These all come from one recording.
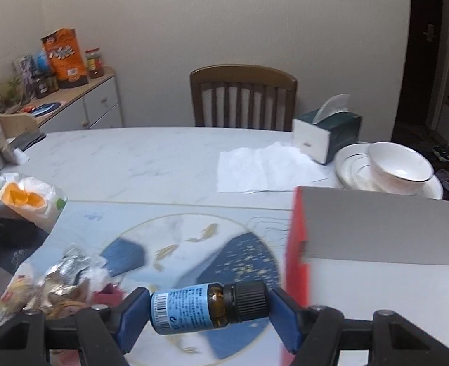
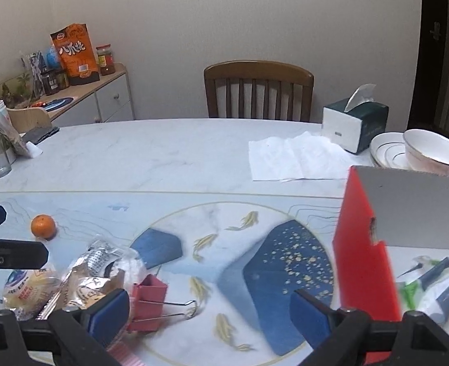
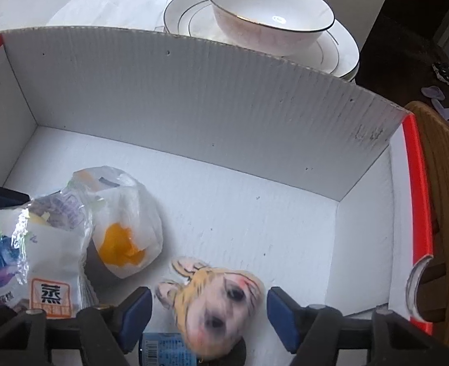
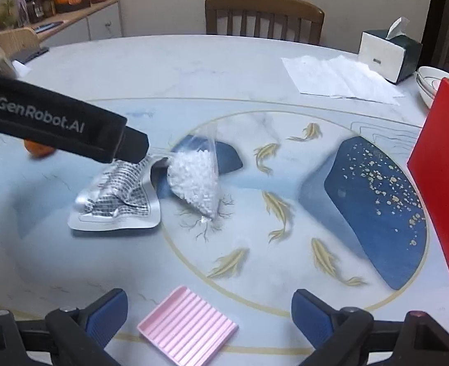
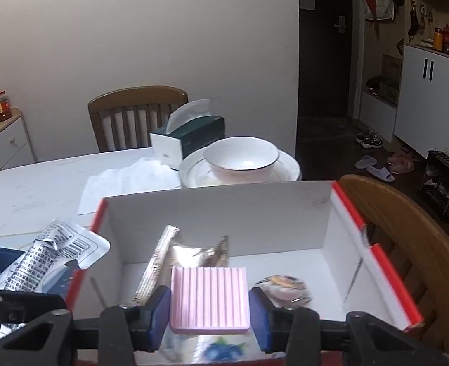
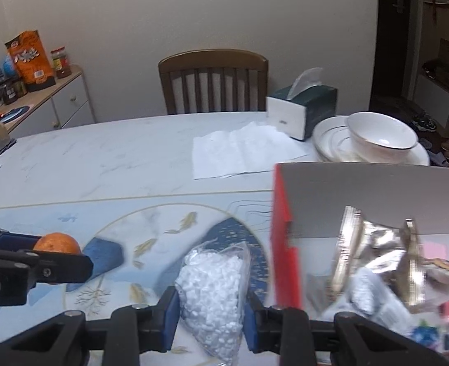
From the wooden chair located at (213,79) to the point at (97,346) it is 1.287 m.
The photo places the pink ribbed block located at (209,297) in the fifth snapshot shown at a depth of 0.146 m.
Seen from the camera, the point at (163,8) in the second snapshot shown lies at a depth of 1.138 m.
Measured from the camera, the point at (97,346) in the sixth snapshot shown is 0.081 m away.
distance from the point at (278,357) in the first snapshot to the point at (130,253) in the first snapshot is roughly 0.238 m
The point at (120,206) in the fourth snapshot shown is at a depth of 0.223 m.
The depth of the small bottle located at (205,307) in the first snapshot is 0.133 m.
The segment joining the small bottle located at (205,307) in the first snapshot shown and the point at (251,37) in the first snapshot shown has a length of 1.247 m.
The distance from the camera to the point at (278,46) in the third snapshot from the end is 0.562 m.
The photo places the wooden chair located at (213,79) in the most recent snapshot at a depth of 1.270 m.
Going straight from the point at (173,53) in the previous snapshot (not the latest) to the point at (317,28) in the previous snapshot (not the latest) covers 2.019 m.
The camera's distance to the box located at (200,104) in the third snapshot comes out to 0.194 m.
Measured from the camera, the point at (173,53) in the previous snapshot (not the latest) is 1.218 m away.
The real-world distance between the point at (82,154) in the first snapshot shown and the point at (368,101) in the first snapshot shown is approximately 1.180 m.
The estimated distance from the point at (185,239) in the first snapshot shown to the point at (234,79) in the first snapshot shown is 0.972 m.
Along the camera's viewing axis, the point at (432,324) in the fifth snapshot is 0.351 m out.
